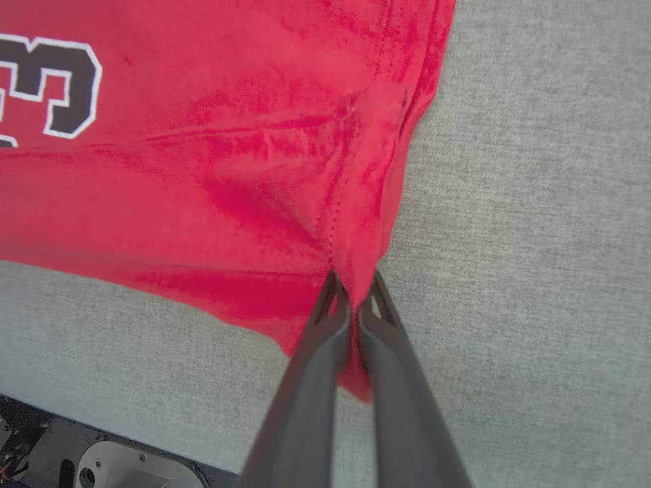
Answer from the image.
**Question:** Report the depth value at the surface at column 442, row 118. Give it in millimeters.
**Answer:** ~126 millimeters

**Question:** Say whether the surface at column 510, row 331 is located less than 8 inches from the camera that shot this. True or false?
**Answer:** true

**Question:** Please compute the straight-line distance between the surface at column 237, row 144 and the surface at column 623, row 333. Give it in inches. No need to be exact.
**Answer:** ~7 inches

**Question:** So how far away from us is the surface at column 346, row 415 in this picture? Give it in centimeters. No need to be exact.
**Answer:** ~14 centimeters

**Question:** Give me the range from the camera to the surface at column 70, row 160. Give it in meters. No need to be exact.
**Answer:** ~0.15 meters

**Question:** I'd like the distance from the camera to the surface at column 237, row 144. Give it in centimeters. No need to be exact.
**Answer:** ~14 centimeters

